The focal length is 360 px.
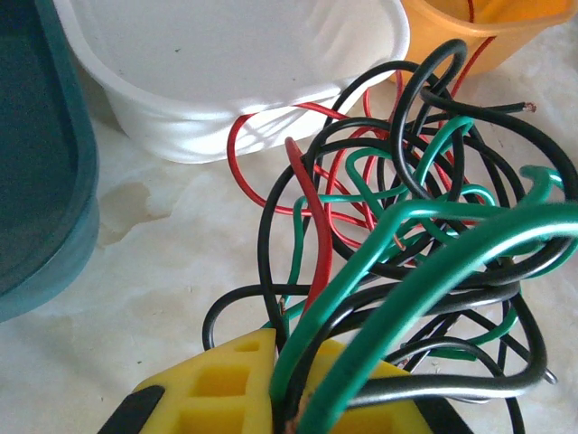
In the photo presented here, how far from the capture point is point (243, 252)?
187 mm

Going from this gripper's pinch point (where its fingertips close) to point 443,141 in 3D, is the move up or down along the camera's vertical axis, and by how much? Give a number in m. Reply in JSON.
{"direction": "up", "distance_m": 0.061}

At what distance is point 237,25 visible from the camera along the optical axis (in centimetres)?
23.8

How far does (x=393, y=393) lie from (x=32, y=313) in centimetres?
16.1

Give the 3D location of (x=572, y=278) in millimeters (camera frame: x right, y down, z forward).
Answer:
(195, 40, 237)

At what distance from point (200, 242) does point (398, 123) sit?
115 millimetres

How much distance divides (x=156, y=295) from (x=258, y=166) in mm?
90

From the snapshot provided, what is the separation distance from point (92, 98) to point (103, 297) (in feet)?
0.366

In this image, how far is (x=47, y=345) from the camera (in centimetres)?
15.0

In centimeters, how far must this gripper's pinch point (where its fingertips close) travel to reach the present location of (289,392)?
3.4

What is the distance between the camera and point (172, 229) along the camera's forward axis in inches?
7.15

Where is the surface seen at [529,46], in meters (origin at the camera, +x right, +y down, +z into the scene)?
(0.227, -0.159, 0.323)

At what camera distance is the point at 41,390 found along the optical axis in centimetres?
14.4

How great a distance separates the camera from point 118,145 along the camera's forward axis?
0.190 m

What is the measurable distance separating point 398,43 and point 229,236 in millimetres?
133

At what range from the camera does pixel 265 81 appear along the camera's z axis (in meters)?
0.227

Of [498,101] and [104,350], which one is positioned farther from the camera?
[498,101]

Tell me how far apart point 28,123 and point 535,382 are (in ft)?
0.735

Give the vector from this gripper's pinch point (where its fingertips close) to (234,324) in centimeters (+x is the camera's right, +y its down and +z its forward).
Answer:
(-2.4, 1.6, 7.9)

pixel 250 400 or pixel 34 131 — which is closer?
pixel 250 400

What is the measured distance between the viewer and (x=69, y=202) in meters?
0.110

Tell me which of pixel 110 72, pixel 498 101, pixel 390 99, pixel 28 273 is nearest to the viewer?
pixel 28 273

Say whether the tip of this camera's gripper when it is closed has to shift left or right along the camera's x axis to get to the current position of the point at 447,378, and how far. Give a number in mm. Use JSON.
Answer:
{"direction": "right", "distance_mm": 27}

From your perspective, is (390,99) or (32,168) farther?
(390,99)

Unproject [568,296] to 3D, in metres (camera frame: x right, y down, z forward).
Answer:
(0.187, 0.050, 0.231)

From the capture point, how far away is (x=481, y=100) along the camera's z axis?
0.279 meters

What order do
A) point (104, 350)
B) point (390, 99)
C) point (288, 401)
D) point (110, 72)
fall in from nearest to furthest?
1. point (288, 401)
2. point (110, 72)
3. point (104, 350)
4. point (390, 99)
